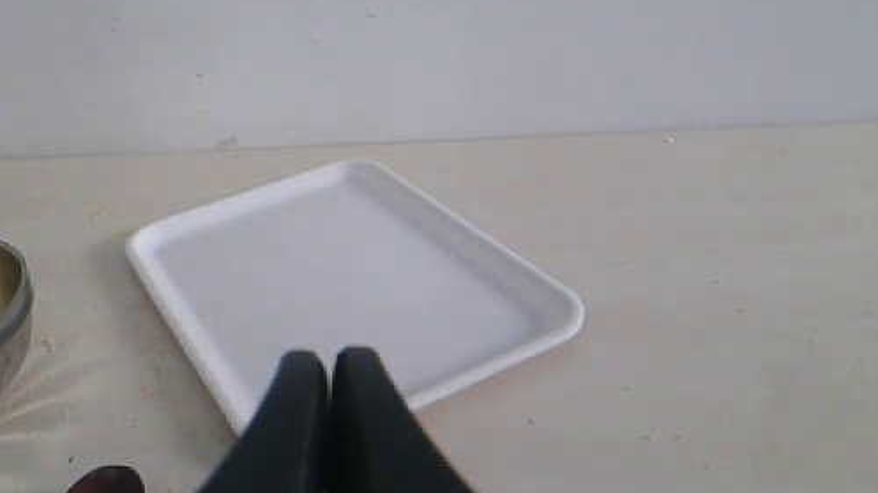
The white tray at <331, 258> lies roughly 43 cm from the fingertips.
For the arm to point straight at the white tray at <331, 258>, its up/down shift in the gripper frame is 17 cm down.
